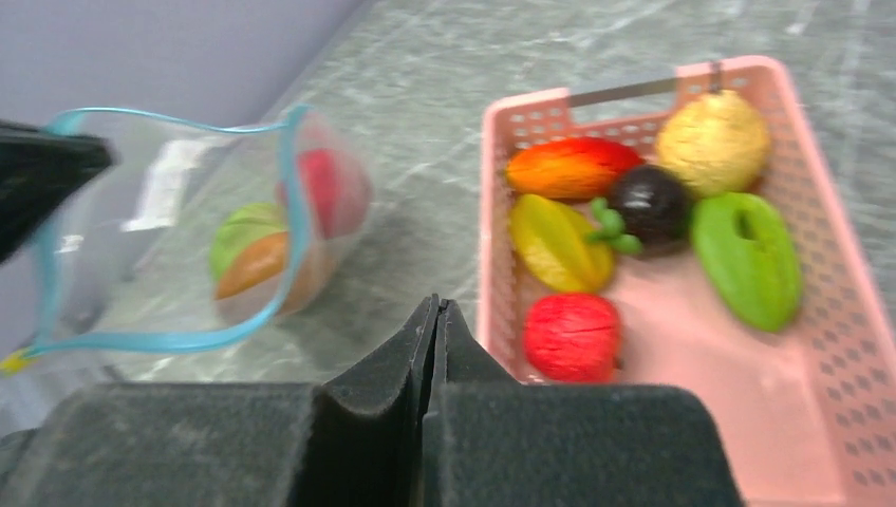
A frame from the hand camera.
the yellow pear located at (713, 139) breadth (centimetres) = 7.0
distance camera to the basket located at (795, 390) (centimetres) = 29.1
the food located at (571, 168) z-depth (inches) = 14.0
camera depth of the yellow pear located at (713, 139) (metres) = 0.308
